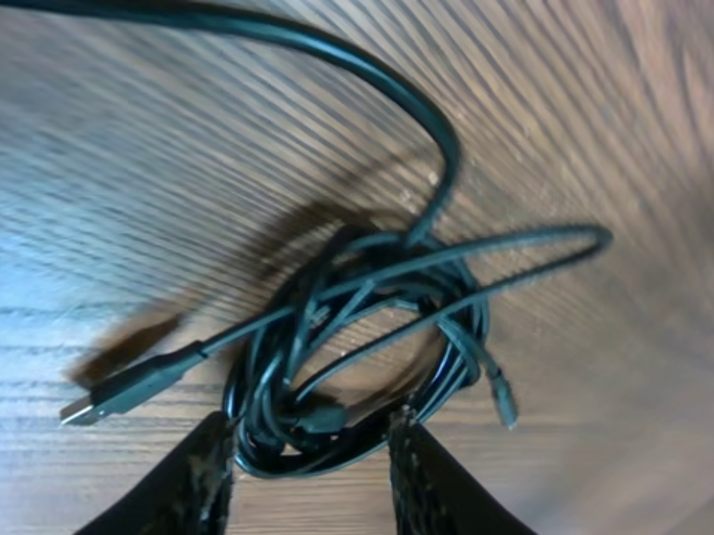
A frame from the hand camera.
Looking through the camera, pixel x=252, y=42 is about 114 millimetres away.
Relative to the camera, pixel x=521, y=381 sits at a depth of 280 millimetres.
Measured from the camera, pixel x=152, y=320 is 150 millimetres away.
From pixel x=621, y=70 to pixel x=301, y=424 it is 172 millimetres.
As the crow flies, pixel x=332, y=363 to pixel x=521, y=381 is 135 millimetres.
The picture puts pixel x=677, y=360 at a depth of 359 millimetres.
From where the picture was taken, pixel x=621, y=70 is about 170 millimetres away.
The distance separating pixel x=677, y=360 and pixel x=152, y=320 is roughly 363 millimetres.
